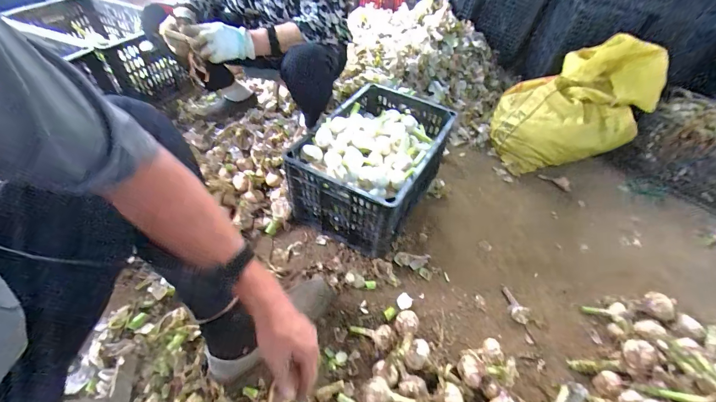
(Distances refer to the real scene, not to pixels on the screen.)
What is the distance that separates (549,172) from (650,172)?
0.373 m

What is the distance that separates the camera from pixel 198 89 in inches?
49.51

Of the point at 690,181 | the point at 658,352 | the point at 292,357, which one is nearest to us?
the point at 292,357

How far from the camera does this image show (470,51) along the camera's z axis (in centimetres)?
130.2

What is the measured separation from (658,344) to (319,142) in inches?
32.32

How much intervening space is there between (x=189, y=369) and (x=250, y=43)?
76.3cm

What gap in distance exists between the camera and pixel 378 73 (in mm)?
1233

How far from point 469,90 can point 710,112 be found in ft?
2.490

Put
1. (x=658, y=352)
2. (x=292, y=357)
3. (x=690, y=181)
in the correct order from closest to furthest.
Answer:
(x=292, y=357)
(x=658, y=352)
(x=690, y=181)

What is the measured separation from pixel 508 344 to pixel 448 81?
41.41 inches

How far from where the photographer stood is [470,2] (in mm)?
1340

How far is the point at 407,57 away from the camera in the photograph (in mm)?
1203

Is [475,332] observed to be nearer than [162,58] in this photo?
Yes

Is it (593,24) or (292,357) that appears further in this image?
(593,24)

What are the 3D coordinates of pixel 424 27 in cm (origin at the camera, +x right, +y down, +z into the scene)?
(30.1, -78.5, 137.2)

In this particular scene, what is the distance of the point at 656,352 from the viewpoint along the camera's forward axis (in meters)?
0.588

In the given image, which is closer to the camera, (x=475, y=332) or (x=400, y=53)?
(x=475, y=332)

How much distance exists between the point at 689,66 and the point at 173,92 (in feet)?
6.008

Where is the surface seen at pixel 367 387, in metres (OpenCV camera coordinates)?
(0.018, 0.345, 0.562)

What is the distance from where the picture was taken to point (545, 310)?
30.04 inches

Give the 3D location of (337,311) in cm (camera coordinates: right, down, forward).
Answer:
(-4.9, 25.8, 71.2)

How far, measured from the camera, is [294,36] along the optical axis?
784 millimetres

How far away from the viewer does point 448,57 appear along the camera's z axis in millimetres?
1302
